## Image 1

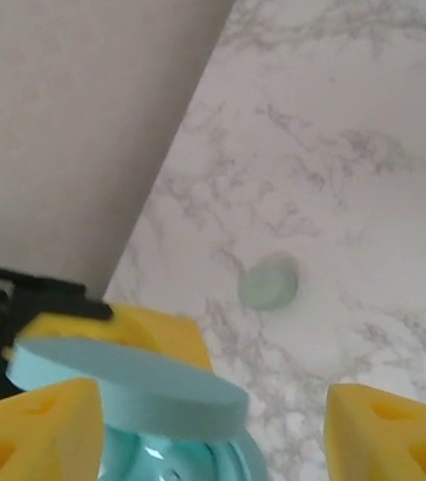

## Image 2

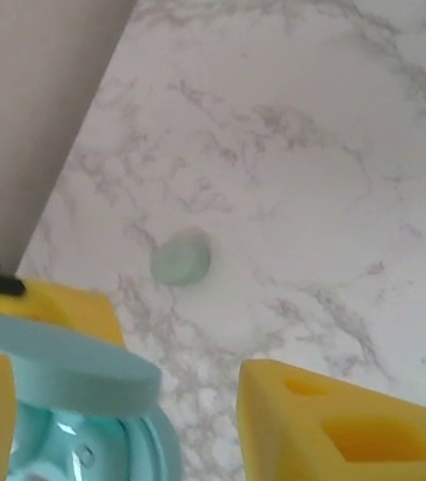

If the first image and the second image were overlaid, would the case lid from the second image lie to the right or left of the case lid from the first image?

left

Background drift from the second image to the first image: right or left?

right

